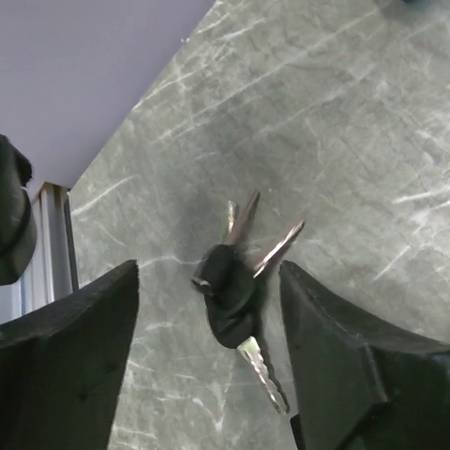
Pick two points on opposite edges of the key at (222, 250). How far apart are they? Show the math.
Real size ~ 5.7 cm
Opposite edges: (201, 293), (247, 201)
Size in pixels = sqrt((247 - 201)**2 + (293 - 201)**2) = 103 px
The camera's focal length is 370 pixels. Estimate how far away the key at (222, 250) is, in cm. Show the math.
Distance from the camera = focal length * real size / size in pixels = 370 * 5.7 / 103 = 20.5 cm
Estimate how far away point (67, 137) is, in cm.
37.6
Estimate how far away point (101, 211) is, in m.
0.324
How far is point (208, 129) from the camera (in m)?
0.247
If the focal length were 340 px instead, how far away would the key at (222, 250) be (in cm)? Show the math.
Distance from the camera = focal length * real size / size in pixels = 340 * 5.7 / 103 = 18.8 cm
